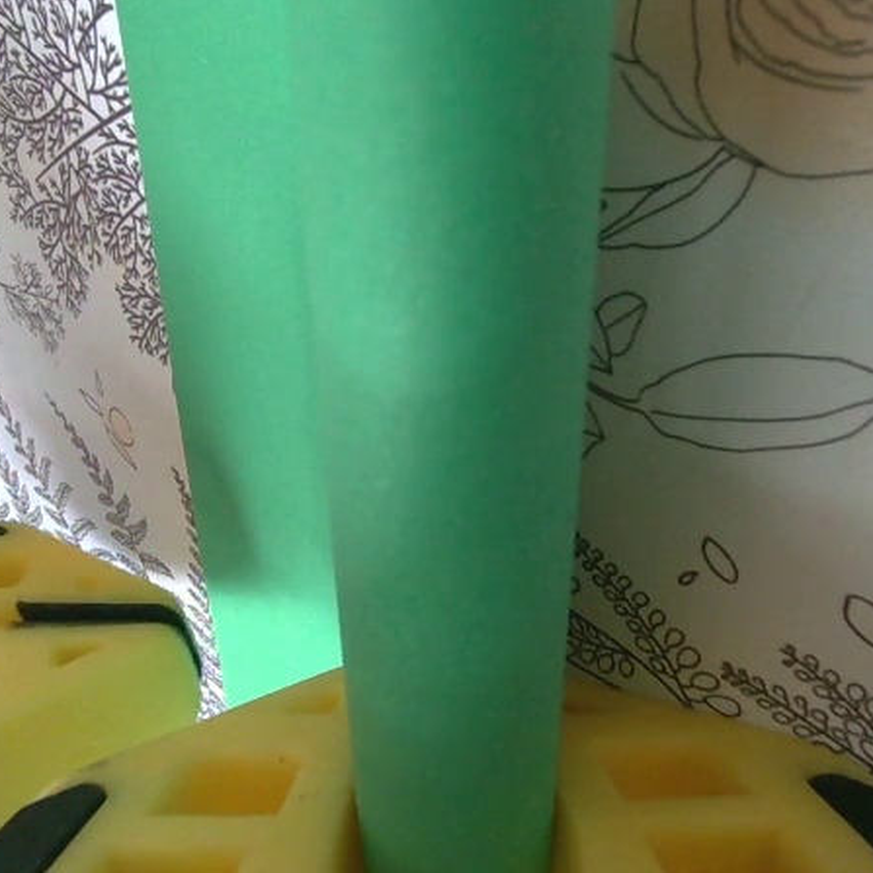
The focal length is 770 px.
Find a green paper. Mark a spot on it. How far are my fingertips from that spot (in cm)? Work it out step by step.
Where the fingertips would meet: pixel (456, 694), depth ≈ 9.3 cm
Green paper: pixel (452, 63), depth ≈ 3.9 cm
Forward = object depth - fingertip depth = 3.9 - 9.3 = -5.4 cm
Right of the fingertips ≈ -0.1 cm
Down from the fingertips ≈ -5.3 cm
Straight-line distance = sqrt(forward^2 + right^2 + down^2) = sqrt((-5.4)^2 + (-0.1)^2 + (-5.3)^2) = 7.6 cm
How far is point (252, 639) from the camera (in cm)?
13.0
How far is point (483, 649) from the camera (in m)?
0.05
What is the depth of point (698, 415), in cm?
6.3
